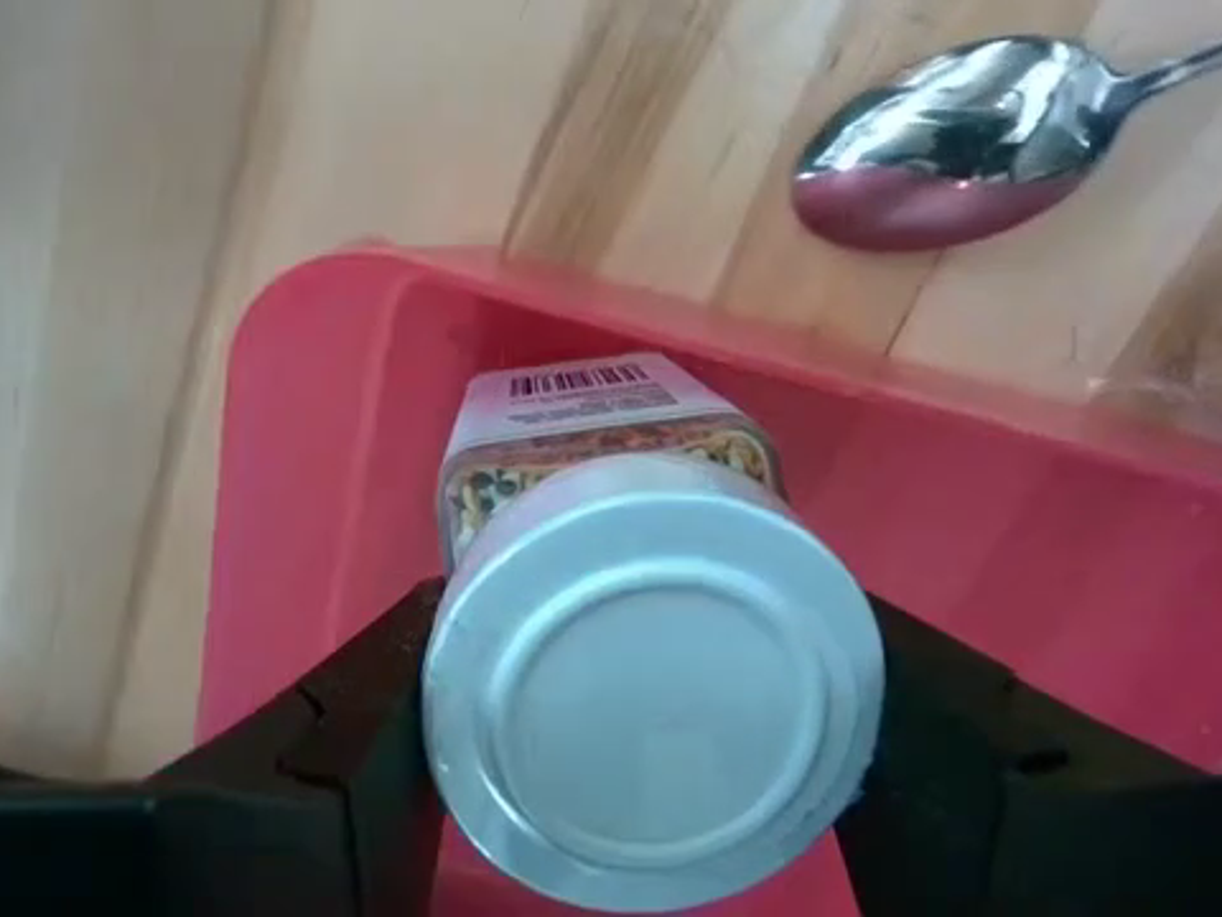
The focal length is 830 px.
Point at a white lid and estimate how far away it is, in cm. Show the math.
Position in the image: (655, 678)
Edge pixels: (484, 850), (802, 531)
Apparent span = √((802 − 484)² + (850 − 531)²) = 450 px
Actual span ≈ 4.2 cm
Distance = focal length × actual span ÷ apparent span = 830 × 4.2 ÷ 450 = 7.7 cm
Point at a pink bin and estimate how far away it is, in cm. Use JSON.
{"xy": [1131, 556], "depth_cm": 19.4}
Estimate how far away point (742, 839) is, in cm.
7.7
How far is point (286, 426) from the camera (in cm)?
18.5
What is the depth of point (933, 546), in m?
0.19
